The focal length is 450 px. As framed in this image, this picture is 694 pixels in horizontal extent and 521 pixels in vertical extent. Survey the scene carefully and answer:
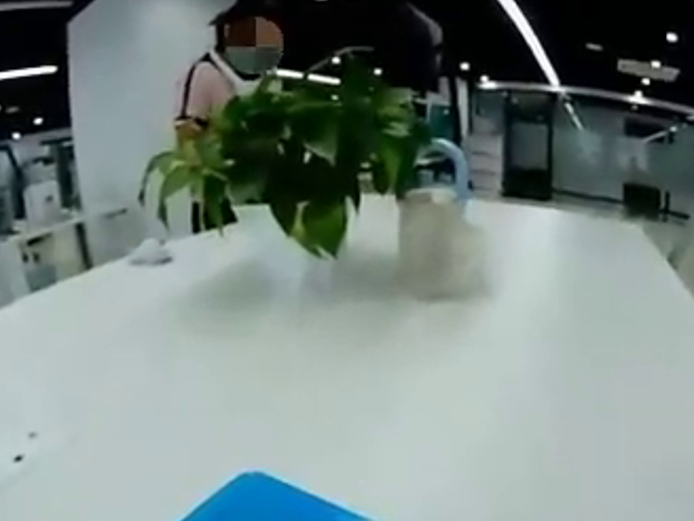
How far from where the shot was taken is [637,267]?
29.79 inches

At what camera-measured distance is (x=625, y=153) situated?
477.4 centimetres

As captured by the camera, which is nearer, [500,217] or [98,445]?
[98,445]

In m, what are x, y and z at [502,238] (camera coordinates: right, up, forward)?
(0.346, 0.061, 0.956)

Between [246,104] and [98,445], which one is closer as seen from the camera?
[98,445]

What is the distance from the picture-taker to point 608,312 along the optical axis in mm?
527

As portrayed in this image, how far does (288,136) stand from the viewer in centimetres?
51.1

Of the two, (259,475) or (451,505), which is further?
(451,505)

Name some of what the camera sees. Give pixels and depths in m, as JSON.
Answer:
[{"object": "leafy green potted plant", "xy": [295, 157], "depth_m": 0.544}]

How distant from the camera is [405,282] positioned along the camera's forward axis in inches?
24.48

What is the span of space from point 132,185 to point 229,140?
2993 mm

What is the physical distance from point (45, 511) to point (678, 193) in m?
6.295

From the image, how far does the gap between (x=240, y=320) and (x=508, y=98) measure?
5583mm

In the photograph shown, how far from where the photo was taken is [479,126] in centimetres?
530.2

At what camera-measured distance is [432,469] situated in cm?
26.5

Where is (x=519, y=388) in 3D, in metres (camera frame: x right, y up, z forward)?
(0.152, -0.105, 0.355)

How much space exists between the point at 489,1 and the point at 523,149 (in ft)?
6.686

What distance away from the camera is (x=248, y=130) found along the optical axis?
55.2 cm
